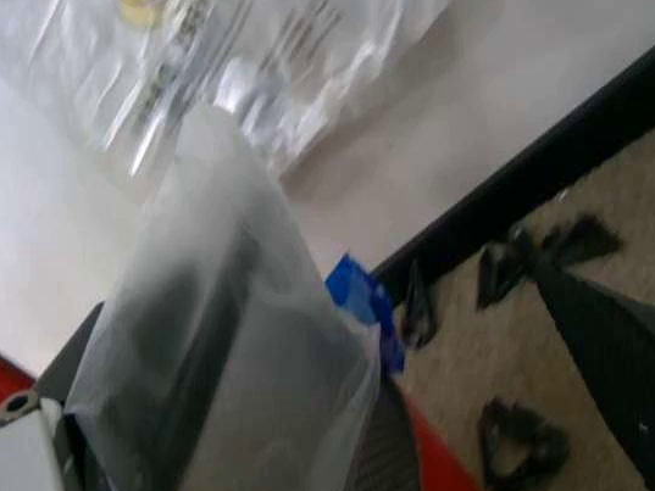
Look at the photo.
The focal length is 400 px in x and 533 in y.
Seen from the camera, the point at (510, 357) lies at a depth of 34.5 cm.
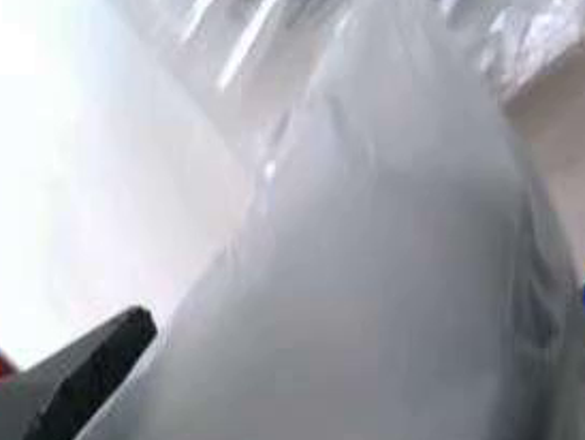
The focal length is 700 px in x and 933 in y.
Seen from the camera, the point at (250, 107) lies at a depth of 42.8 cm.
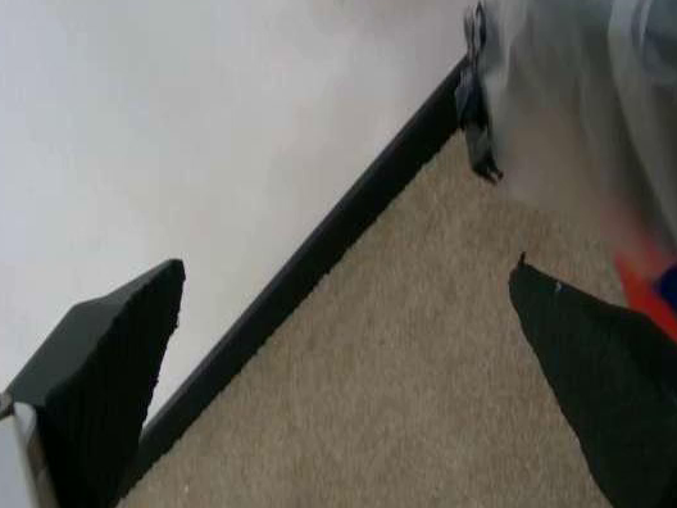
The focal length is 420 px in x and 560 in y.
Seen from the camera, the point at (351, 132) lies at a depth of 45.6 cm.
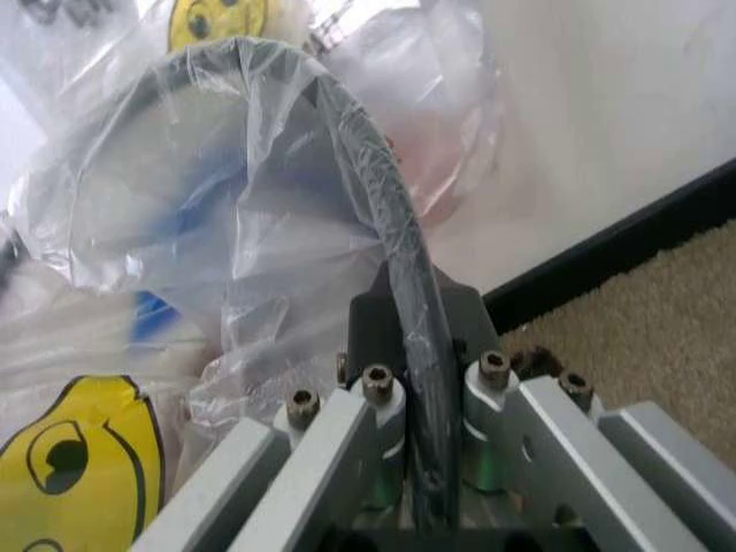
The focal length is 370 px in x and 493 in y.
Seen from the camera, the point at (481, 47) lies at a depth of 23.7 cm.
